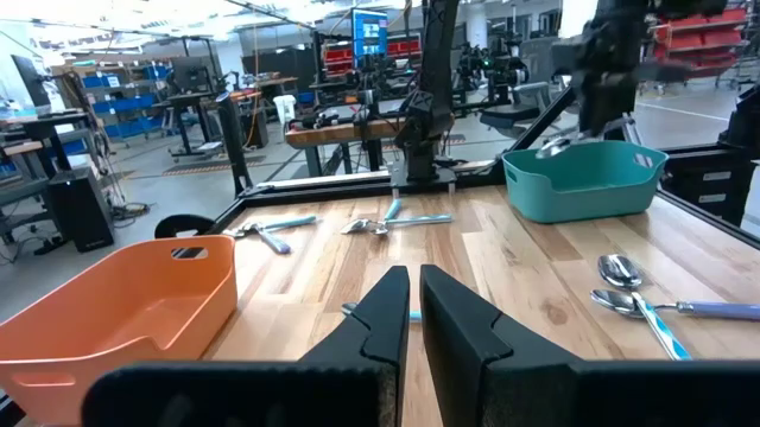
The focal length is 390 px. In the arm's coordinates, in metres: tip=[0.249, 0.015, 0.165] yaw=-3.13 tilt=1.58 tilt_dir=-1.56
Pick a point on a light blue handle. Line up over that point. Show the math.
Light blue handle: at (677, 351)
Where the gripper would land: below the image
Gap right in the image ≈ 0.199 m
Gap up in the image ≈ 0.148 m
Image right, in the arm's axes = (cos(yaw), sin(yaw)) = (cos(-3.13), sin(-3.13)) = (-1.000, -0.012)
Image up, in the arm's axes = (-sin(yaw), cos(yaw)) = (0.012, -1.000)
Move = gap right * image right + gap up * image up = 0.199 * (-1.000, -0.012) + 0.148 * (0.012, -1.000) = (-0.197, -0.150) m
New position = tip + move = (0.249, 0.015) + (-0.197, -0.150) = (0.052, -0.135) m
Distance to move = sqrt((-0.197)^2 + (-0.150)^2) = 0.248 m
Lined up before moving (within 0.02 m)? 0.248 >= 0.02, so no
